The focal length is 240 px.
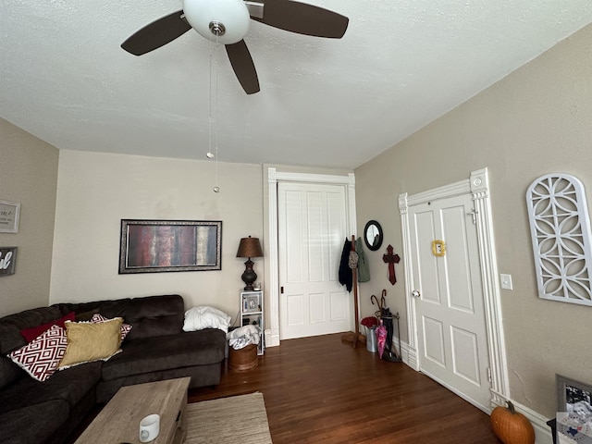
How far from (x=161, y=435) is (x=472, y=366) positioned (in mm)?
2544

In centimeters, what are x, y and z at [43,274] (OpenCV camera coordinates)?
(-305, 63, 293)

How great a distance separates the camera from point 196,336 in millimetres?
2809

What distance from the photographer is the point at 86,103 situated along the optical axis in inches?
87.2

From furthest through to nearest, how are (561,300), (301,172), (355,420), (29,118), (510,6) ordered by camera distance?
(301,172) > (29,118) > (355,420) > (561,300) > (510,6)

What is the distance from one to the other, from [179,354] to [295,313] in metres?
1.89

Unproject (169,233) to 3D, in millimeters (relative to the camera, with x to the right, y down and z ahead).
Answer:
(-1793, 164, 3455)

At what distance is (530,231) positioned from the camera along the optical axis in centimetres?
180

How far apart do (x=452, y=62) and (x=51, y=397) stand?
3786 mm

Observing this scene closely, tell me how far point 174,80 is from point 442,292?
3188 millimetres

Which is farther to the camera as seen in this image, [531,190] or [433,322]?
[433,322]

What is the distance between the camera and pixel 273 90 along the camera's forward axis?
2.08 meters

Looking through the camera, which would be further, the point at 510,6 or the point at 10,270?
the point at 10,270

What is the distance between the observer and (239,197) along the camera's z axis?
12.5 feet

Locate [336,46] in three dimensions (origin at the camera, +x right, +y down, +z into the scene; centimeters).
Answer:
(27, -118, 163)

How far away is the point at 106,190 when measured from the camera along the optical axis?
331 centimetres

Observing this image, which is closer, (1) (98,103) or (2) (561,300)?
(2) (561,300)

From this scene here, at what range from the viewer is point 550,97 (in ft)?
5.54

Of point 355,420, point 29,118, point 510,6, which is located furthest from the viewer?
point 29,118

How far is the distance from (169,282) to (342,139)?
3.03m

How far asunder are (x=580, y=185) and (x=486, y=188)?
59 cm

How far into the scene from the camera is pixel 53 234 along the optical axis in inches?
122

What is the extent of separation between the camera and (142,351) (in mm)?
2463
